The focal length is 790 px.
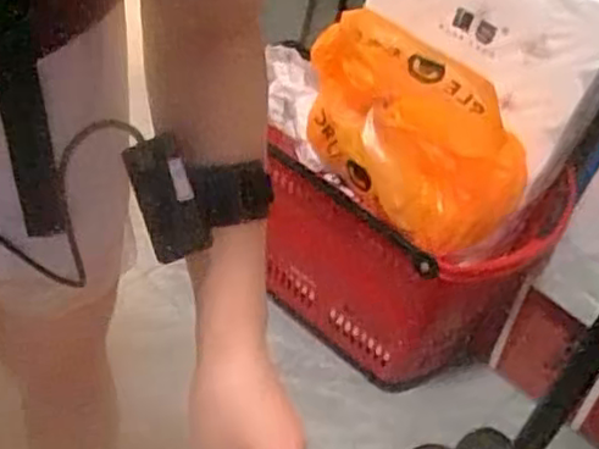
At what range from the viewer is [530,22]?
1.06 metres

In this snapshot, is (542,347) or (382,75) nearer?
(382,75)

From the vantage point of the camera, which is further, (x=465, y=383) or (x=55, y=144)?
(x=465, y=383)

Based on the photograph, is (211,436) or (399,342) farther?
(399,342)

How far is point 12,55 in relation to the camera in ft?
1.69

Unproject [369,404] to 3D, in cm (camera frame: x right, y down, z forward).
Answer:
(11.5, 30.1, 133.7)

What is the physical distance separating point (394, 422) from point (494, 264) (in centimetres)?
31.7

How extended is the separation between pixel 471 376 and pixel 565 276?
303 millimetres

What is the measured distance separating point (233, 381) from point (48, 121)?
24.0 centimetres

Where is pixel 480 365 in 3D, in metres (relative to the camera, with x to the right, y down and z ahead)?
(0.321, 0.252, 1.445)

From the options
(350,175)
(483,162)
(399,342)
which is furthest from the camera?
(399,342)

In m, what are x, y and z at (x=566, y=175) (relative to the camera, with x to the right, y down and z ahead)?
(0.399, -0.075, 1.218)

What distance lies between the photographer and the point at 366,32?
40.32 inches

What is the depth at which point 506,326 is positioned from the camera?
1.40 m

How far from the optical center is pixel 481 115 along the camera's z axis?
100.1 centimetres

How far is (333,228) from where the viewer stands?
3.810 feet

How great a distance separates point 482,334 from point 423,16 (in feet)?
1.89

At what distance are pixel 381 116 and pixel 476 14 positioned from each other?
0.20 metres

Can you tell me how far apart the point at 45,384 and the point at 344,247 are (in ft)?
1.71

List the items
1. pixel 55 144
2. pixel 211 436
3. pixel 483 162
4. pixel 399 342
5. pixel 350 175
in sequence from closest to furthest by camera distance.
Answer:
pixel 211 436, pixel 55 144, pixel 483 162, pixel 350 175, pixel 399 342

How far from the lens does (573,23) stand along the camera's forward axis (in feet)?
3.37

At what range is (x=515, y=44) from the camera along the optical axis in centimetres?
107.2

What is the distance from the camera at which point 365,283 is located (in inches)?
47.18
